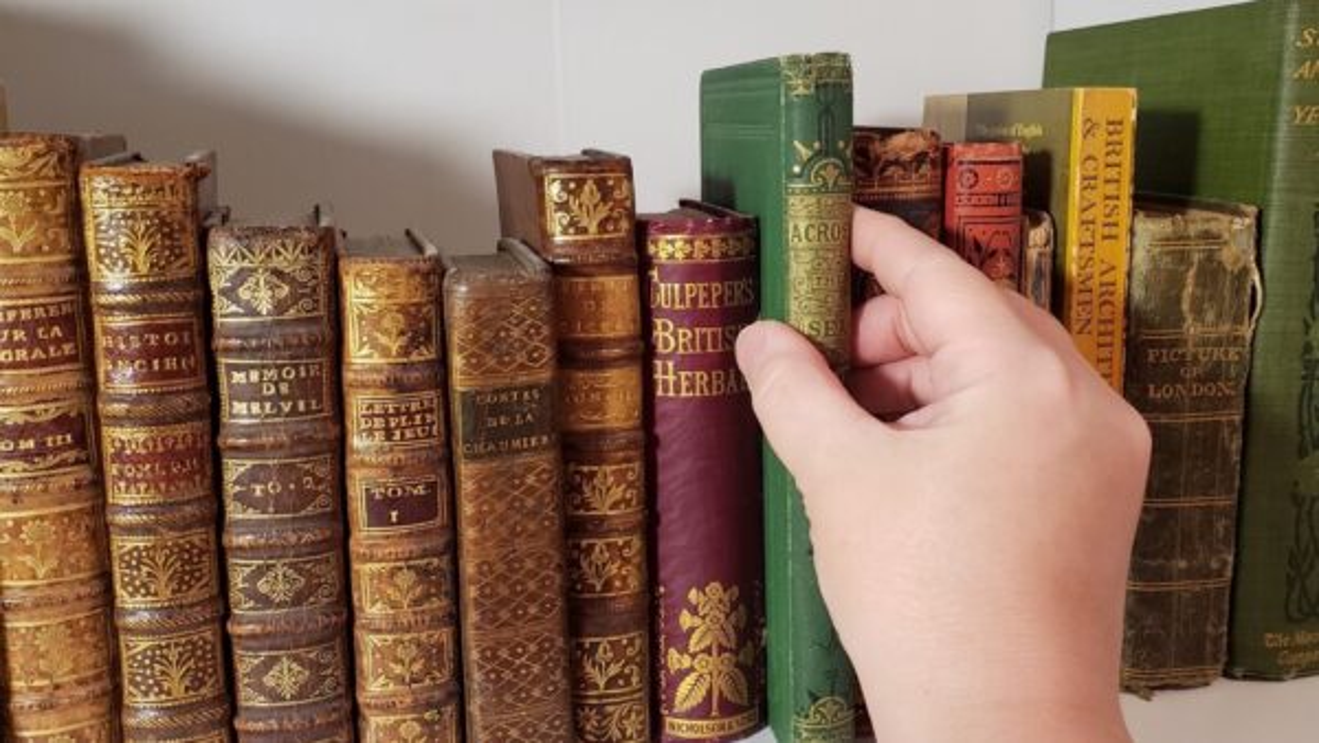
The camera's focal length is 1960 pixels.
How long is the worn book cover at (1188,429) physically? 0.142 m.
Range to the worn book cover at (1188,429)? 0.581 m.
